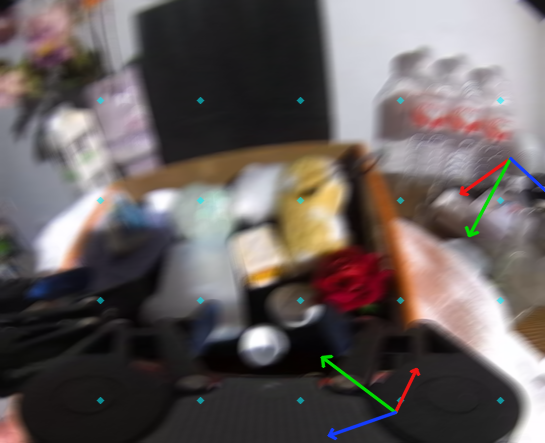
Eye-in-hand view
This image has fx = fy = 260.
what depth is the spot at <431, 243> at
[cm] ~21.0 centimetres
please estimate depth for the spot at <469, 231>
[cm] ~24.5 centimetres
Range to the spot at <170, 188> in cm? ~31.8 centimetres
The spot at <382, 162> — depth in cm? ~42.4 centimetres
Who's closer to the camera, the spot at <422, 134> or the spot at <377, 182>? the spot at <377, 182>
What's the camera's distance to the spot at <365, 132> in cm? ~40.1 centimetres
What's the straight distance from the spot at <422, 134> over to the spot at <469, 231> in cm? ~17.3 centimetres
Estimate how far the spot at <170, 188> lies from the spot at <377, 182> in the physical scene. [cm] ~24.6 centimetres
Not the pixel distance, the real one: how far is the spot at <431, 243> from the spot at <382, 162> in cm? ~25.1 centimetres
